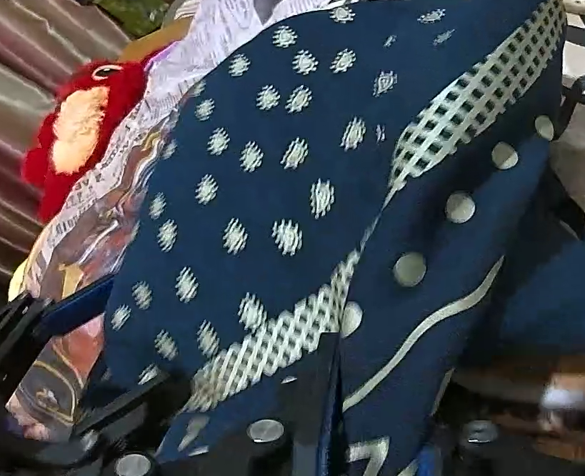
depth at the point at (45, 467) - 13 cm.
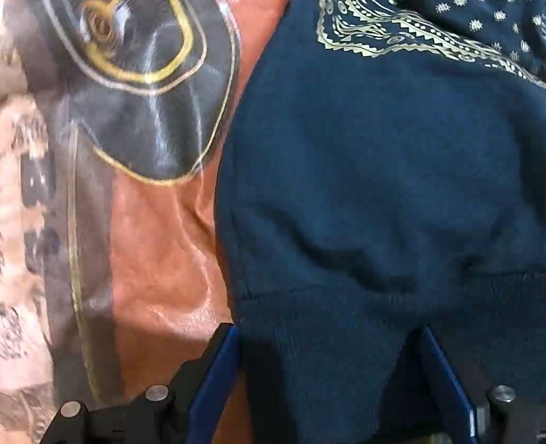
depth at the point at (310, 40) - 15 cm.
